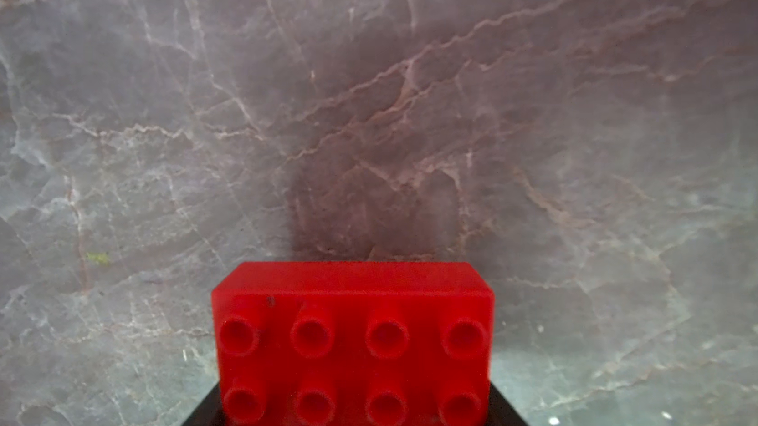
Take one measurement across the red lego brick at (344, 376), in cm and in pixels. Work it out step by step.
Real span ≈ 6.3 cm
Edge pixels: (220, 376), (488, 376)
Span in the image = 488 - 220 = 268 px
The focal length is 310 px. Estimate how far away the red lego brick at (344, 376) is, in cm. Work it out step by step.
Depth = focal length × real span / span in the image = 310 × 6.3 / 268 = 7.3 cm
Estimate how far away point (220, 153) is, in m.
0.103
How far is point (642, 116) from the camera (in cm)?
9.2
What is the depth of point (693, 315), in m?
0.102
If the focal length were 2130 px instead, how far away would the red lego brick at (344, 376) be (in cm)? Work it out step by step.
Depth = focal length × real span / span in the image = 2130 × 6.3 / 268 = 50.1 cm
